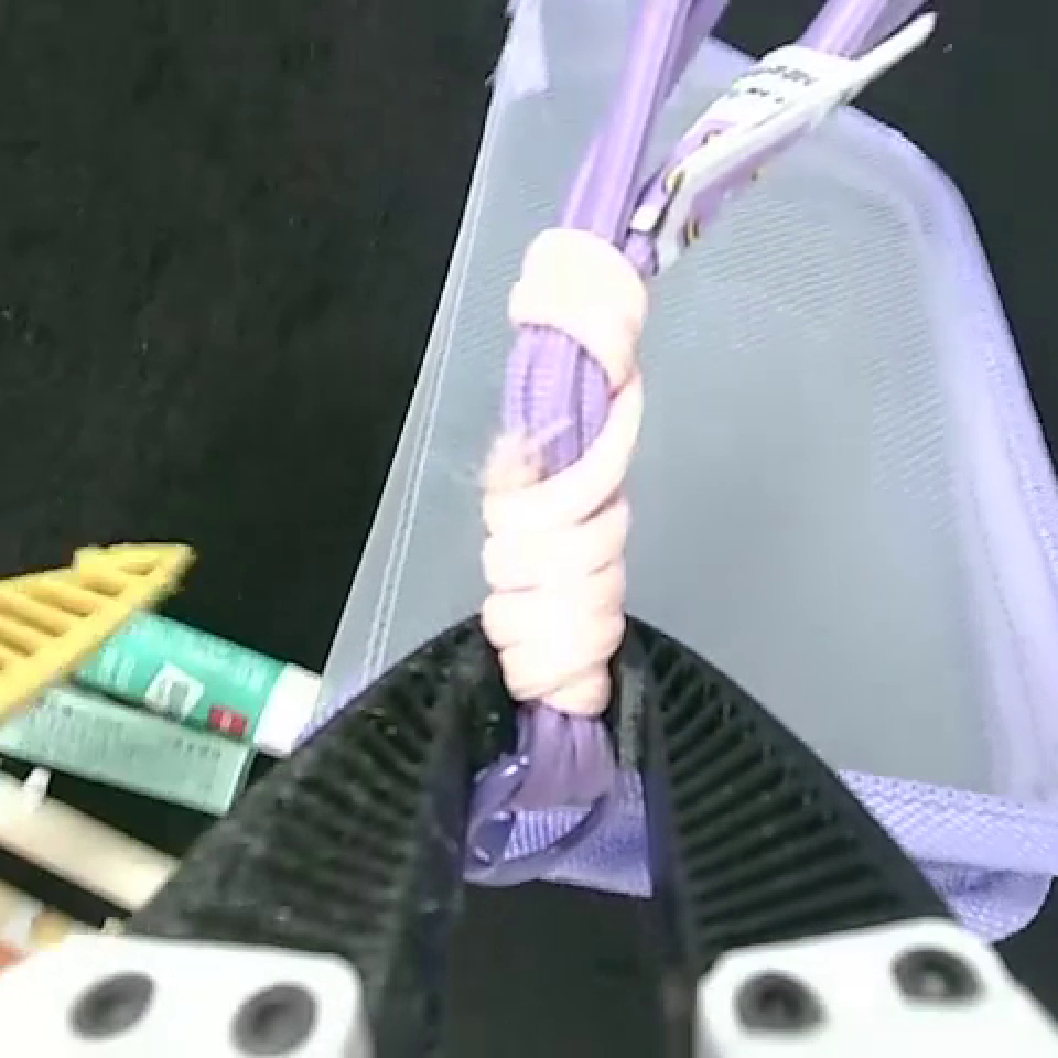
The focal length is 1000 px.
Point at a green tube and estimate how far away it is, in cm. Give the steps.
Location: (168, 666)
Edges: (183, 721), (213, 638)
Size in the image = sqrt((213 - 183)**2 + (721 - 638)**2) = 88 px
Actual size ~ 2.1 cm
Depth = focal length * actual size / size in the image = 1000 * 2.1 / 88 = 23.9 cm
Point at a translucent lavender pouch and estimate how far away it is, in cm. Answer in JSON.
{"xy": [854, 538], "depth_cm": 25.9}
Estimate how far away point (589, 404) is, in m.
0.110
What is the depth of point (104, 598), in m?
0.127
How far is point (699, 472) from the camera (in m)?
0.258
